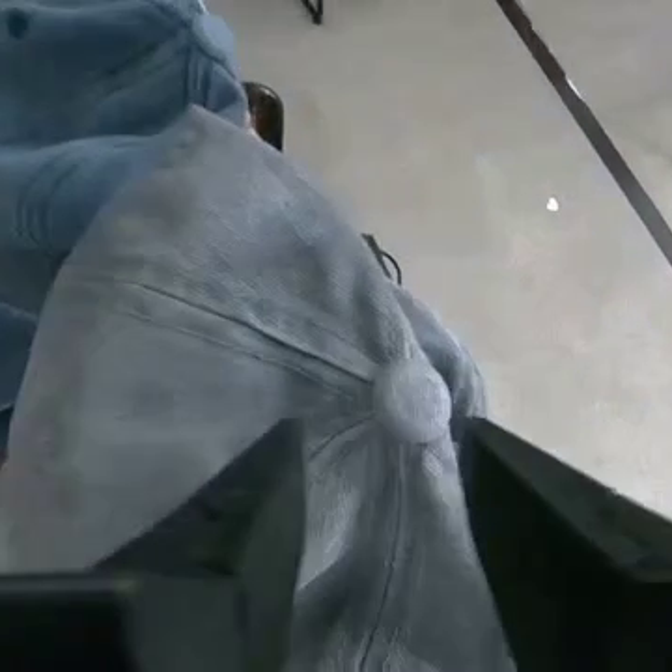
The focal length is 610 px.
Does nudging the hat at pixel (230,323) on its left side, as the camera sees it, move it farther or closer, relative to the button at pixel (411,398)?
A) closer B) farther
A
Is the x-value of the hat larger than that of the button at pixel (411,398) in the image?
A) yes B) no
B
